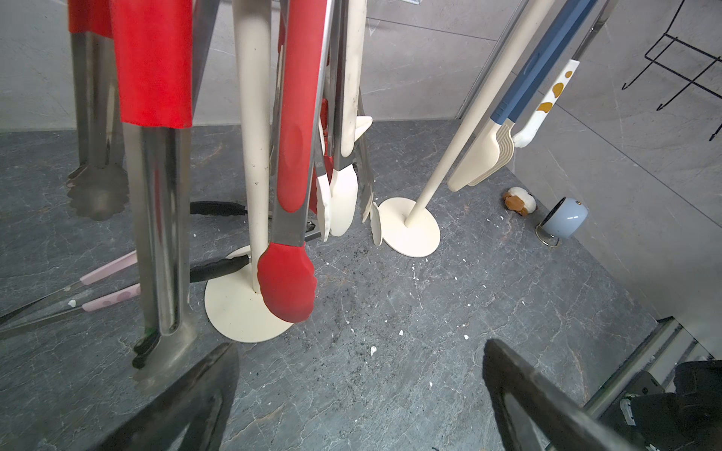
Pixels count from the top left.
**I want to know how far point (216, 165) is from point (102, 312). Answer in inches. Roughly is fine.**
roughly 11 in

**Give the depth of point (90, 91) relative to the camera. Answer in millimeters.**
About 138 mm.

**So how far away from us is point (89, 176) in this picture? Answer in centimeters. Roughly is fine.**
18 cm.

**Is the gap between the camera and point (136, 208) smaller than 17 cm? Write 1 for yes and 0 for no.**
1

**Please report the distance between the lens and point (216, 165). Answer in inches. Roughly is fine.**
Close to 19 in.

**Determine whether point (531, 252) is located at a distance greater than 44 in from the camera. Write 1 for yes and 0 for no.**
0

